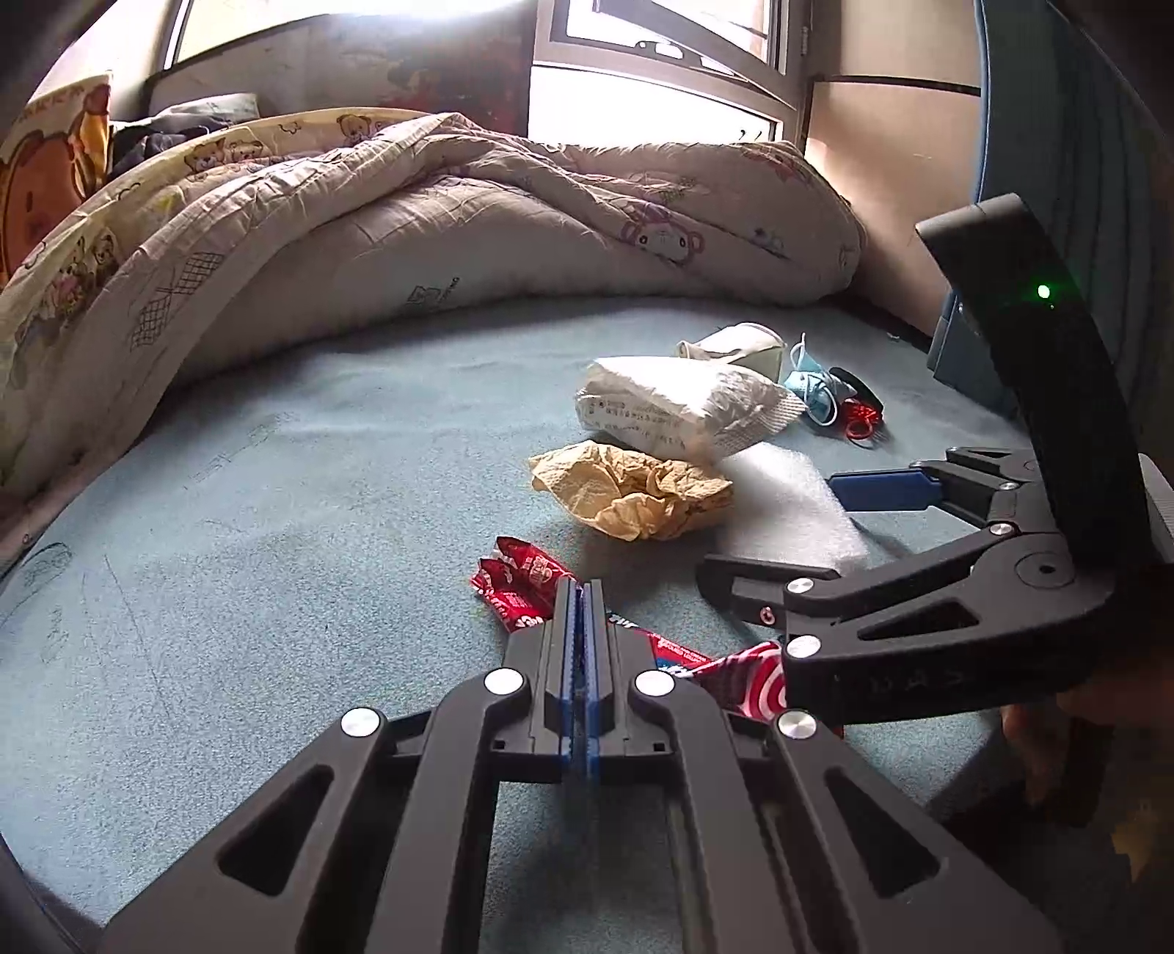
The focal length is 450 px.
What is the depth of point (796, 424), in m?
0.271
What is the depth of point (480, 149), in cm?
38.3
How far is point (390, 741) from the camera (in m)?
0.065
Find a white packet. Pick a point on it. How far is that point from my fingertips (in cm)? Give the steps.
Where the fingertips would meet: at (582, 606), depth ≈ 13.1 cm
White packet: at (674, 409), depth ≈ 16.9 cm
Ahead = object depth − fingertip depth = 16.9 − 13.1 = 3.8 cm
Right of the fingertips ≈ 3.5 cm
Down from the fingertips ≈ -6.5 cm
Straight-line distance = √(ahead² + right² + down²) = √(3.8² + 3.5² + (-6.5)²) = 8.3 cm
